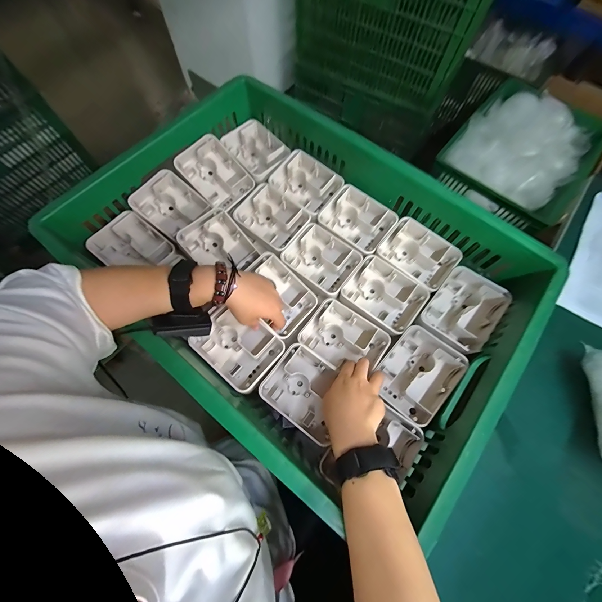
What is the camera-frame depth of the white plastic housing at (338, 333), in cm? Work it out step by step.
Edges: (311, 318), (378, 362)
Physical size across the view ~ 13.4 cm
Apparent size = sqrt((378 - 311)**2 + (362 - 318)**2) = 80 px
Focal length ~ 260 px
Distance = focal length * physical size / apparent size = 260 * 13.4 / 80 = 43.5 cm
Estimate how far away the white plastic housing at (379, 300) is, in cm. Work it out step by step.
Edges: (352, 275), (415, 317)
Physical size across the view ~ 13.8 cm
Apparent size = sqrt((415 - 352)**2 + (317 - 275)**2) = 76 px
Distance = focal length * physical size / apparent size = 260 * 13.8 / 76 = 47.2 cm
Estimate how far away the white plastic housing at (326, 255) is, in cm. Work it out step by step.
Edges: (294, 238), (348, 278)
Physical size across the view ~ 12.8 cm
Apparent size = sqrt((348 - 294)**2 + (278 - 238)**2) = 67 px
Distance = focal length * physical size / apparent size = 260 * 12.8 / 67 = 49.7 cm
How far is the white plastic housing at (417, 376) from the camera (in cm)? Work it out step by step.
Edges: (443, 342), (394, 409)
Physical size across the view ~ 12.9 cm
Apparent size = sqrt((443 - 394)**2 + (409 - 342)**2) = 83 px
Distance = focal length * physical size / apparent size = 260 * 12.9 / 83 = 40.4 cm
